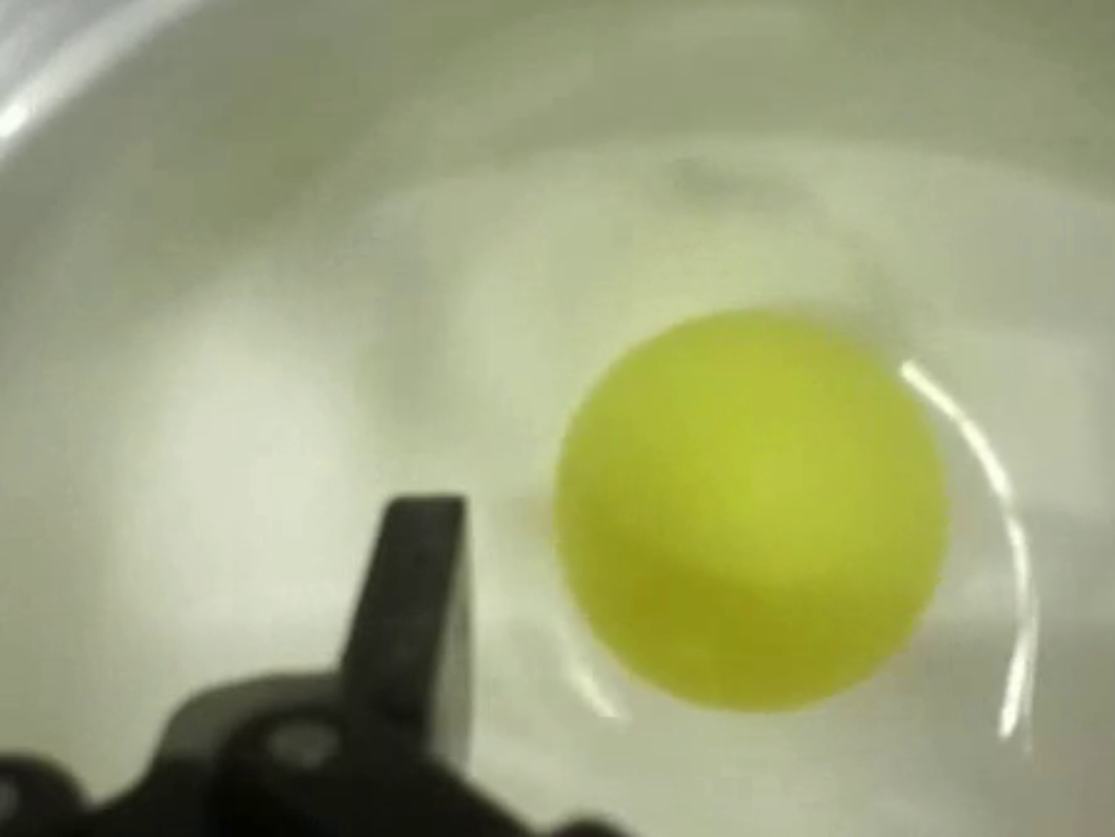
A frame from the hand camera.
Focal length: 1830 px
Prompt: Width across the yellow ball seen at column 753, row 483, please. (Unit: centimeters)
Response: 3.9

Prompt: I need the actual distance from the white bowl seen at column 63, row 425 to the yellow ball seen at column 753, row 483, not the on-screen one. (Unit: centimeters)
Response: 6.6

